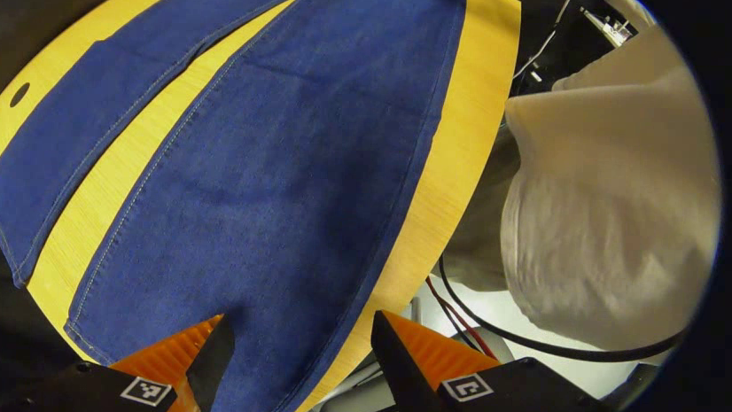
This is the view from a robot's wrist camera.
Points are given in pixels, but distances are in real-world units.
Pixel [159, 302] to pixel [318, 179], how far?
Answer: about 5.7 in
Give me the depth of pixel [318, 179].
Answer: about 7.2 in
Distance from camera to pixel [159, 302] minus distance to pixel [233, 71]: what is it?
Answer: about -2.6 in
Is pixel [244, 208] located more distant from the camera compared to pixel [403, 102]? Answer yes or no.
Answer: no
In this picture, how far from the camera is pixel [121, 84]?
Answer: about 7.1 in
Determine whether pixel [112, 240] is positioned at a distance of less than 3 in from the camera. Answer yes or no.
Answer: no
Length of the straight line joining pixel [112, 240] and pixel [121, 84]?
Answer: about 7.4 in
